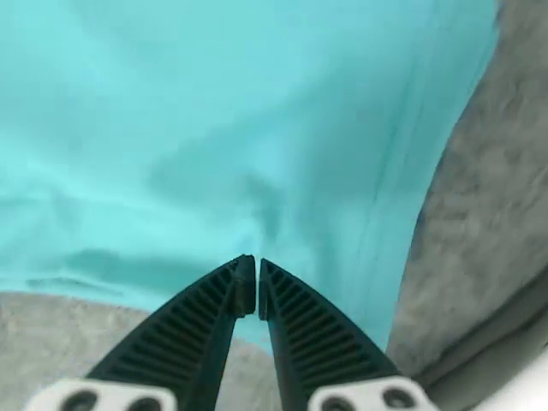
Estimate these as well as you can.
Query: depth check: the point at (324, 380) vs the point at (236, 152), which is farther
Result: point at (236, 152)
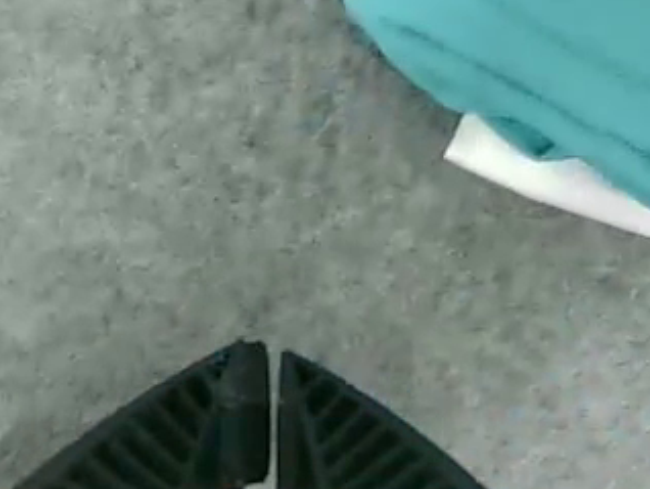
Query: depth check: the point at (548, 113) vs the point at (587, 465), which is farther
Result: point at (587, 465)
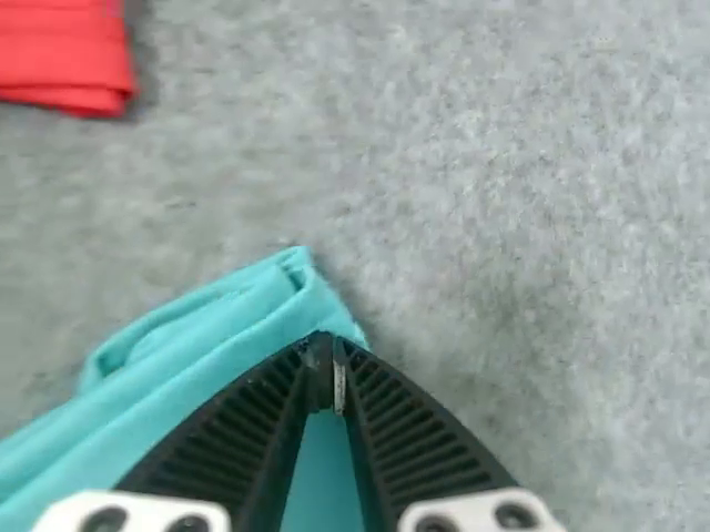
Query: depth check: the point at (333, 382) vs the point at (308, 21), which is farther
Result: point at (308, 21)
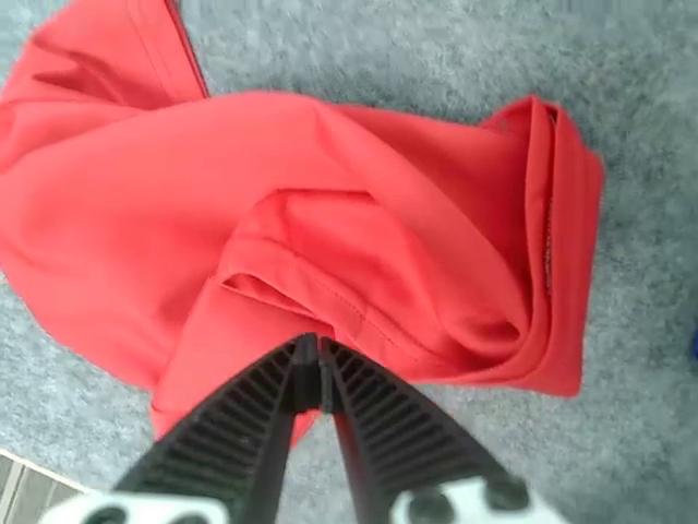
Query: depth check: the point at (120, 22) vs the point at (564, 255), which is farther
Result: point at (120, 22)
